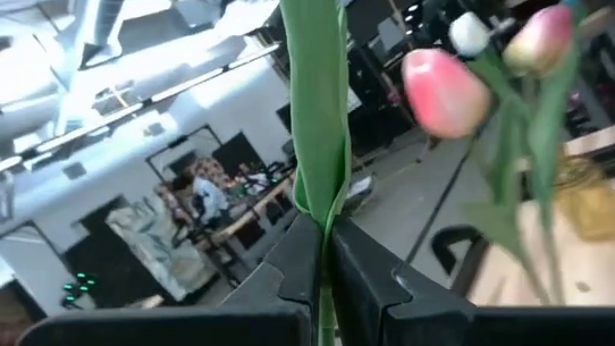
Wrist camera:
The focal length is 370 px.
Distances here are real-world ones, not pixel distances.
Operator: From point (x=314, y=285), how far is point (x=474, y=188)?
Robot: Roughly 3.275 meters in a straight line.
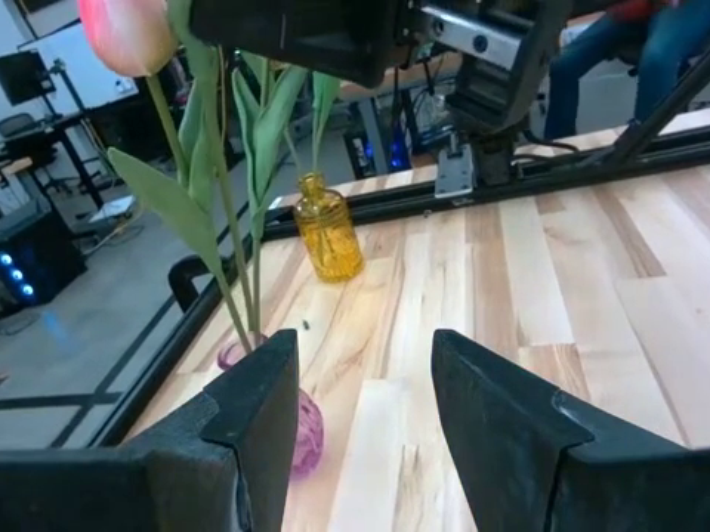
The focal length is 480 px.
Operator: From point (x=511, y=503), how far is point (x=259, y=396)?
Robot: Roughly 0.041 meters in a straight line.
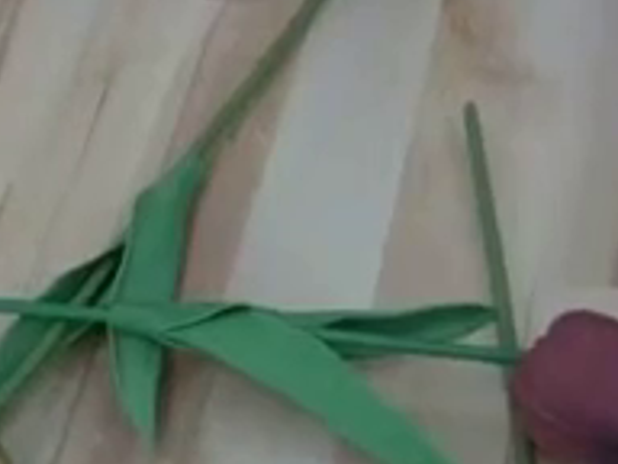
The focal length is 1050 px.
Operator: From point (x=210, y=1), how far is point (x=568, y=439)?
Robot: Roughly 0.221 meters in a straight line.
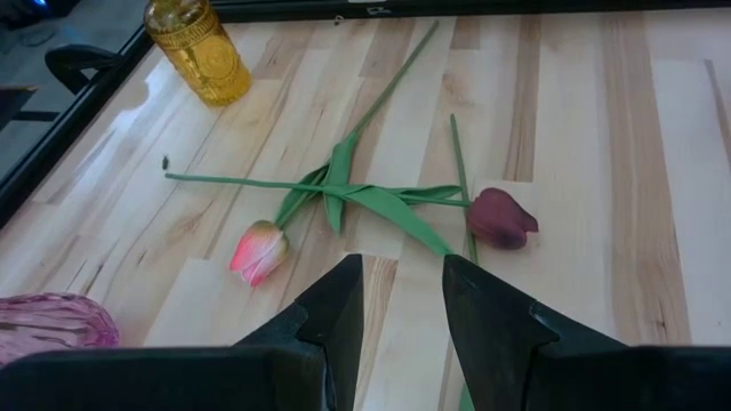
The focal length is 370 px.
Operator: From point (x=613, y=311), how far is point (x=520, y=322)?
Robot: Roughly 0.206 meters in a straight line.
